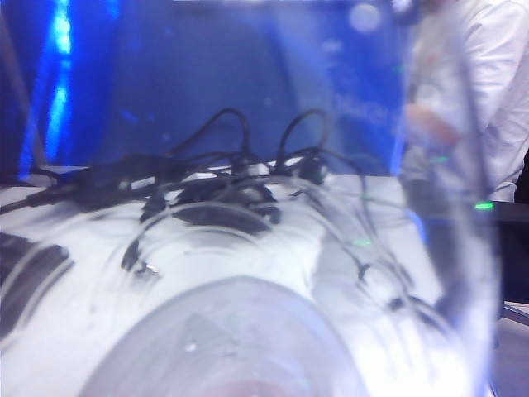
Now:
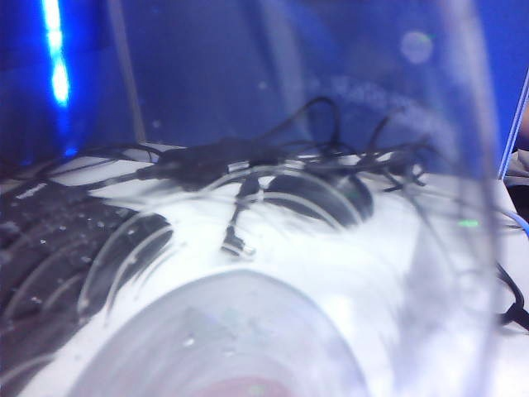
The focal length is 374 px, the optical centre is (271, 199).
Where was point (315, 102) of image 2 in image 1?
[222, 114]
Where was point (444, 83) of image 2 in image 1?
[338, 90]
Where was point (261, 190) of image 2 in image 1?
[168, 206]
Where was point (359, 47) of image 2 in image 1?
[258, 58]
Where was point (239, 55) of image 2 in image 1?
[139, 68]
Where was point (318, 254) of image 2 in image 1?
[226, 265]
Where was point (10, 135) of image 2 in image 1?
out of view
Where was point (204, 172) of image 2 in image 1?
[104, 192]
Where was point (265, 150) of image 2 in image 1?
[173, 165]
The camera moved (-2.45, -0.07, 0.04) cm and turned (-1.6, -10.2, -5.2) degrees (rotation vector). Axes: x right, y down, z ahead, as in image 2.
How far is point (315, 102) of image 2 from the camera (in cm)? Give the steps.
In image 1: (222, 114)
Lens distortion: small
Without the rotation = (222, 114) rotated by (1.6, 10.2, 5.2) degrees = (297, 102)
Shift in x = 297 − 315 = -18 px
Pixels from centre = 297 − 271 = 26 px
Depth = (focal length × move right − pixels from centre × move ahead) / shift = (374 × (-2.45) − 26 × 0.04) / (-18) = (-916.3 − 1.04) / (-18) = -917.34 / (-18) = 51.0 cm
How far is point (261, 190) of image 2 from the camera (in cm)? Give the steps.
In image 1: (168, 206)
Lens distortion: small
Without the rotation = (168, 206) rotated by (1.6, 10.2, 5.2) degrees = (237, 189)
Shift in x = 237 − 261 = -24 px
Pixels from centre = 237 − 271 = -34 px
Depth = (focal length × move right − pixels from centre × move ahead) / shift = (374 × (-2.45) − (-34) × 0.04) / (-24) = (-916.3 − (-1.36)) / (-24) = -914.94 / (-24) = 38.1 cm
